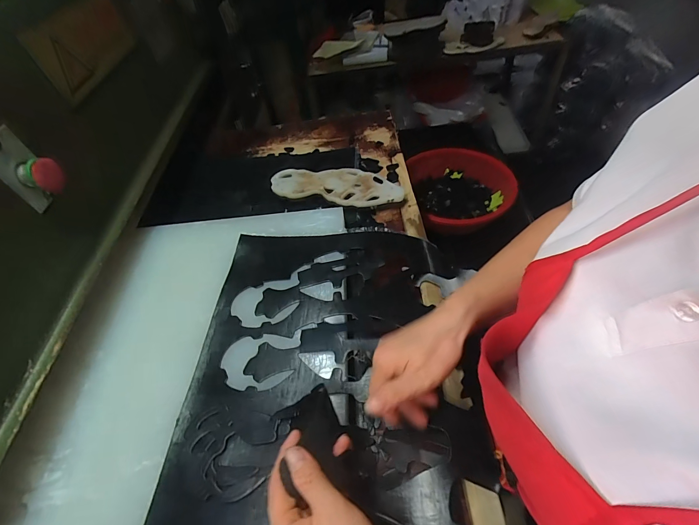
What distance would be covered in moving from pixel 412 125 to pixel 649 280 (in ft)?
6.04

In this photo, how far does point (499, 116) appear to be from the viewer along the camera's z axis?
5.704 feet

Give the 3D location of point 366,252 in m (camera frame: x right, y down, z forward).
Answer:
(0.027, -0.016, 0.531)

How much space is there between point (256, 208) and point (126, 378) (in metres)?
0.40

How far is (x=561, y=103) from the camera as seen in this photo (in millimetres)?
1552

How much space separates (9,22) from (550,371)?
0.67m

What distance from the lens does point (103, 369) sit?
1.482 feet

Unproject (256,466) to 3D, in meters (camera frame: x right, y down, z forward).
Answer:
(-0.101, 0.221, 0.359)

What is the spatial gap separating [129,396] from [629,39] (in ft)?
7.10

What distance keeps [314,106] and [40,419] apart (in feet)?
5.42

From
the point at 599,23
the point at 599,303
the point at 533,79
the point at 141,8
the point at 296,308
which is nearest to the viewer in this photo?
the point at 599,303

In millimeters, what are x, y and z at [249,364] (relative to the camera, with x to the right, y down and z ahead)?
(-131, 134, 436)

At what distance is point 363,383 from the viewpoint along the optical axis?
1.289 feet

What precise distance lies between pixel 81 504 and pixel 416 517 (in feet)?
1.16

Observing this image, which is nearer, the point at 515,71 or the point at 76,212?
the point at 76,212

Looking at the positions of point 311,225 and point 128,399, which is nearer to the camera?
point 128,399

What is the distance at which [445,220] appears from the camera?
3.427ft

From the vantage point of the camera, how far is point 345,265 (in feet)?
1.72

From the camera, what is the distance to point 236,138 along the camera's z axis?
834mm

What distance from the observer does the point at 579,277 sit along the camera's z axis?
0.801 ft

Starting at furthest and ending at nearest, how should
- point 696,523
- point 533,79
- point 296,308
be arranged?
point 533,79 → point 296,308 → point 696,523

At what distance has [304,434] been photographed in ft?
0.94

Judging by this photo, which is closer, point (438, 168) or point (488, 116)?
point (438, 168)
